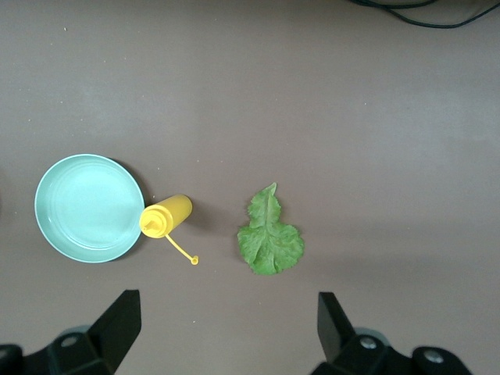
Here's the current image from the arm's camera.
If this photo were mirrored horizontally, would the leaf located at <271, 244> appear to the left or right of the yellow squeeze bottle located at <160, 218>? left
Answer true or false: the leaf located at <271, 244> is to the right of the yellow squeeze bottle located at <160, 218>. true
